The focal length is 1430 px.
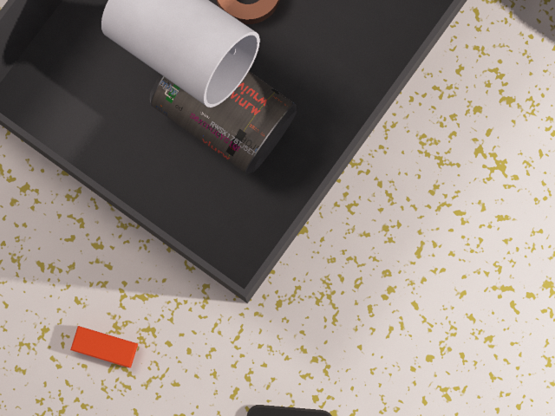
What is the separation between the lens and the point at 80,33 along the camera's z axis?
1284mm

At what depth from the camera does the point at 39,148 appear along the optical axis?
3.787ft

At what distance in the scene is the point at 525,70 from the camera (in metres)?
1.29

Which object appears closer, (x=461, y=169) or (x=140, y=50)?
(x=140, y=50)

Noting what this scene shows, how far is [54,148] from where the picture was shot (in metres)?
1.27

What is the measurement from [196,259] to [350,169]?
199mm

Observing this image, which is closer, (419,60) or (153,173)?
(419,60)

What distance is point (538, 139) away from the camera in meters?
1.28

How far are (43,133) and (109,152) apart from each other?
61 millimetres

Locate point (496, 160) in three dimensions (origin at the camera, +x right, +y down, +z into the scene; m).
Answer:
(0.196, -0.042, 1.278)

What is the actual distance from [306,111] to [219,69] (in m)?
0.11

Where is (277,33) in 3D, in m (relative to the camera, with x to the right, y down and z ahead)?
(0.000, -0.157, 1.285)

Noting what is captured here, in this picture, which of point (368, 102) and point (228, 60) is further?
point (368, 102)

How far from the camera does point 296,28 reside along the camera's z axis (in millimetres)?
1286

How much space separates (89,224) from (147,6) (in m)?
0.22

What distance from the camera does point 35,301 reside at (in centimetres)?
126.1

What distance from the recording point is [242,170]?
1231mm

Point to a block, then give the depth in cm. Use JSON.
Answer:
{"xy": [104, 347], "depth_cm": 124.5}
